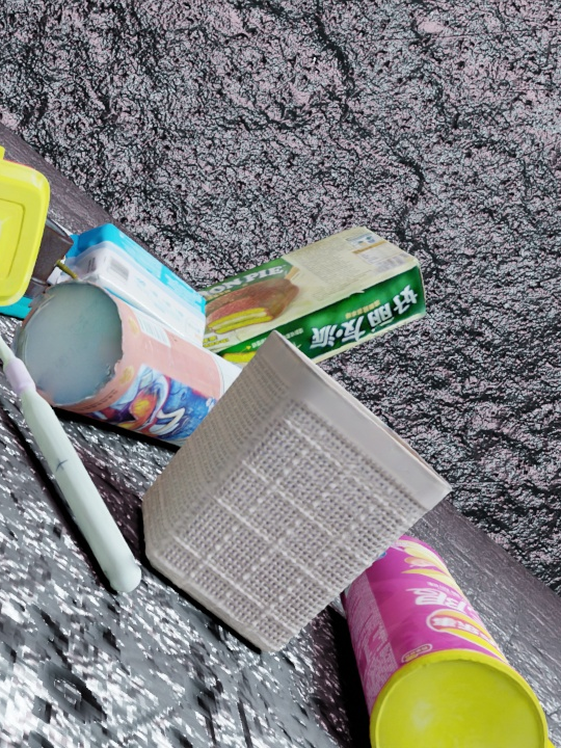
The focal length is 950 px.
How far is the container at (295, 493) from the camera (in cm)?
44.1
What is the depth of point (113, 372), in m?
0.551
